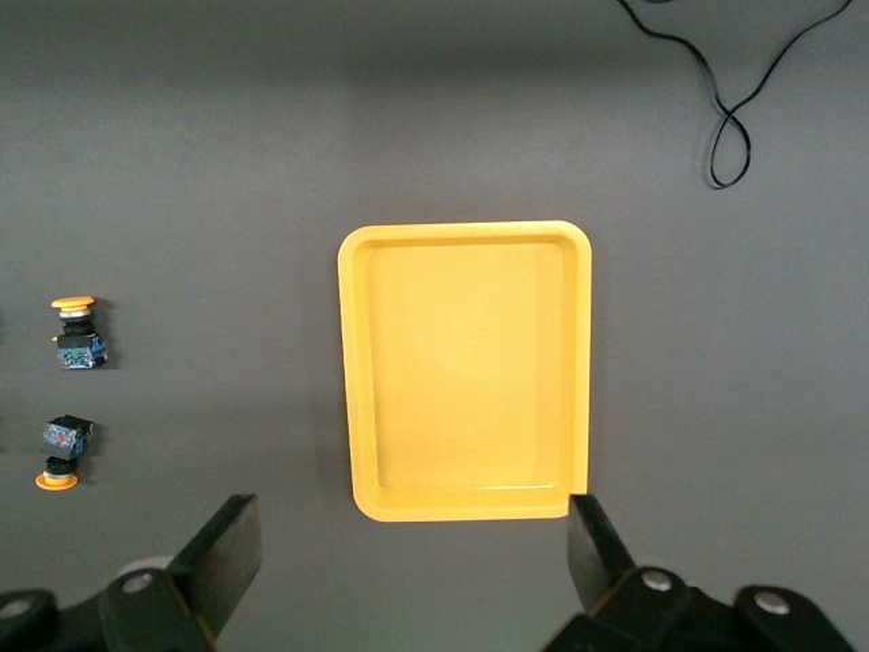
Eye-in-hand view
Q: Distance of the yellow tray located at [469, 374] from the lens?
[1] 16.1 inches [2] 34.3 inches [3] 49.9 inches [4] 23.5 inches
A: 4
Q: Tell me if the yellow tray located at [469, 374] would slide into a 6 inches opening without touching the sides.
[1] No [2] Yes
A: 1
